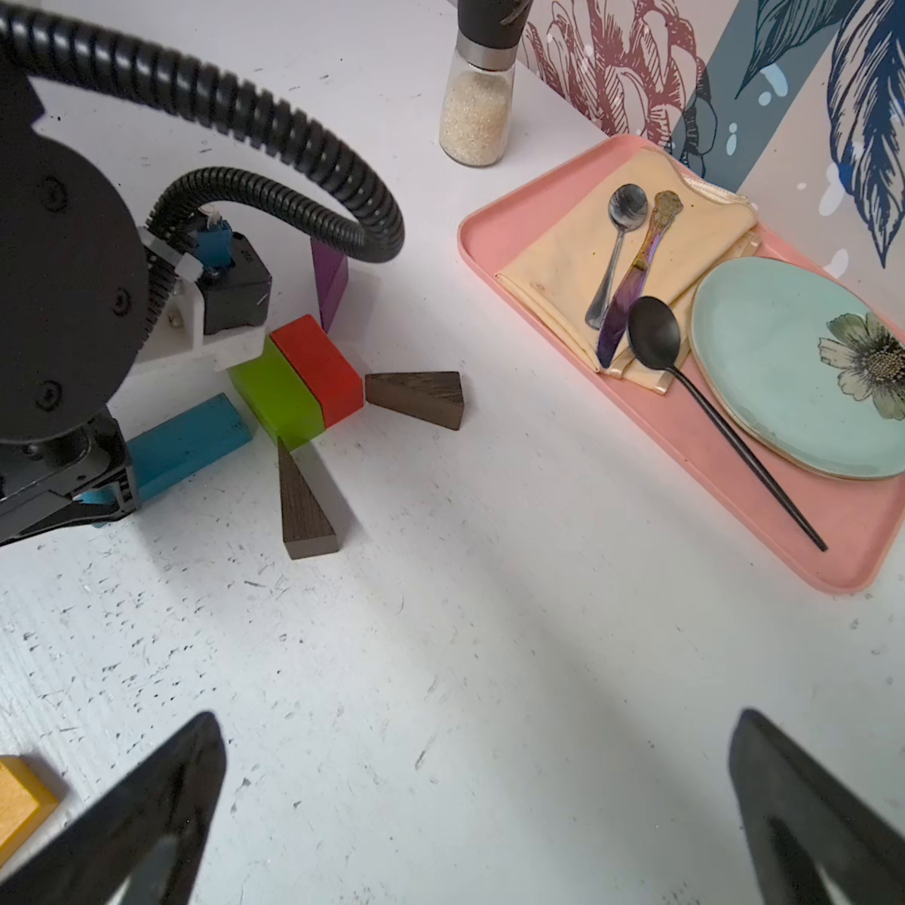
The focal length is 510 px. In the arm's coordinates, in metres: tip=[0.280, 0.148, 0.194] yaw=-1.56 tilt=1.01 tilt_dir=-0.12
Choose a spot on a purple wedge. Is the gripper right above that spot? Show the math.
Purple wedge: at (329, 283)
Where the gripper would land: (405, 755)
Gap right in the image ~ -0.073 m
Gap up in the image ~ 0.258 m
Image right, in the arm's axes = (cos(yaw), sin(yaw)) = (cos(-1.56), sin(-1.56)) = (0.011, -1.000)
Image up, in the arm's axes = (-sin(yaw), cos(yaw)) = (1.000, 0.011)
Move = gap right * image right + gap up * image up = -0.073 * (0.011, -1.000) + 0.258 * (1.000, 0.011) = (0.257, 0.076) m
Goal = tip + move = (0.280, 0.148) + (0.257, 0.076) = (0.537, 0.224) m
Distance to move = sqrt(0.257**2 + 0.076**2) = 0.268 m
Lined up (within 0.02 m)? 0.268 >= 0.02, so no
